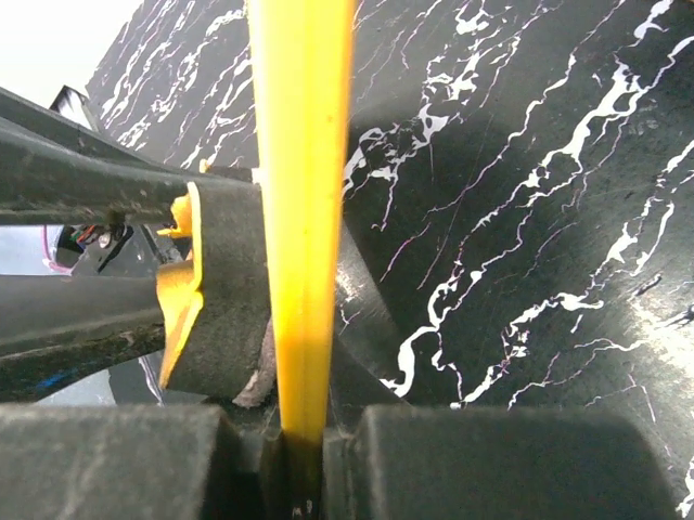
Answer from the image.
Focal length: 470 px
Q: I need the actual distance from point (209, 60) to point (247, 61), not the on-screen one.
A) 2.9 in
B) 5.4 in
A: A
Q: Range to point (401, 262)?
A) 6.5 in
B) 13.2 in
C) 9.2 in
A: B
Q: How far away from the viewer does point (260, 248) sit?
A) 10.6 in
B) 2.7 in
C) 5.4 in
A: B
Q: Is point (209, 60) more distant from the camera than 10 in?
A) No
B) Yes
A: B
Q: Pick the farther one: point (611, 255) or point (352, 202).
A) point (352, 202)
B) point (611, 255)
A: A
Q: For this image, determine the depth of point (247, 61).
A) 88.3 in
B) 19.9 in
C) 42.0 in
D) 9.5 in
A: B
